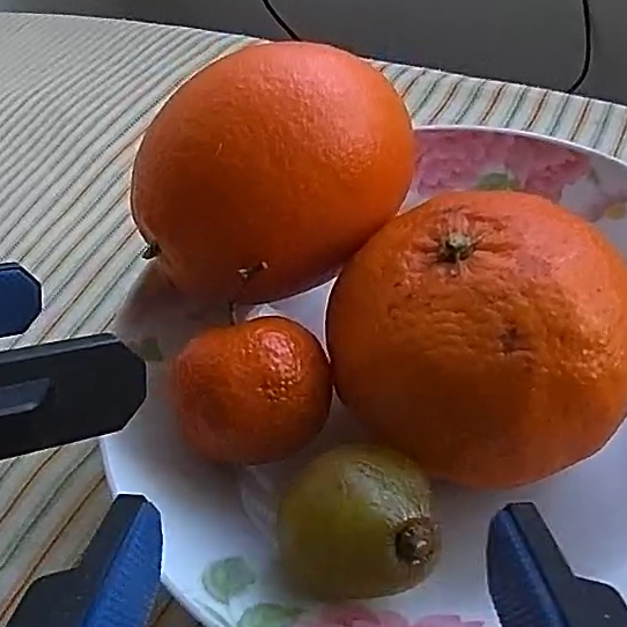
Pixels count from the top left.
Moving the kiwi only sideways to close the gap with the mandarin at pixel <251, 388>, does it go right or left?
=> left
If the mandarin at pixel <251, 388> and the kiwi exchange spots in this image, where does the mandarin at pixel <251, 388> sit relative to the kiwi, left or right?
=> right
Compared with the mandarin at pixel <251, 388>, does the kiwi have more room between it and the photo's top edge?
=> yes
